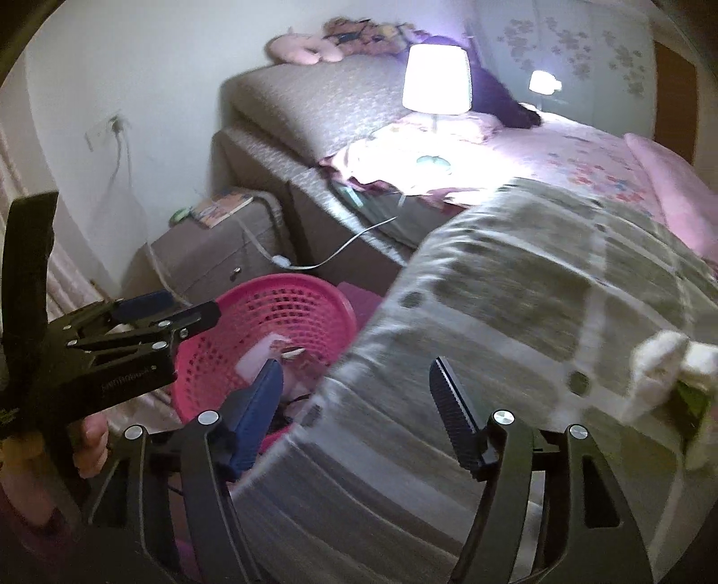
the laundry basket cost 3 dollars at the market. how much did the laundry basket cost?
3 dollars
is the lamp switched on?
yes, the lamp is glowing brightly.
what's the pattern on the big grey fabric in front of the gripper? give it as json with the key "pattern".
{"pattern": "light crossing stripes with dark dots"}
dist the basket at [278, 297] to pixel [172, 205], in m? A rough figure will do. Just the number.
0.89
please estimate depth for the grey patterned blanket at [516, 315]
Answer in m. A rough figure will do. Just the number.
0.16
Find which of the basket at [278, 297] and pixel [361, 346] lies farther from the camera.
basket at [278, 297]
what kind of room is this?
it looks like a bedroom.
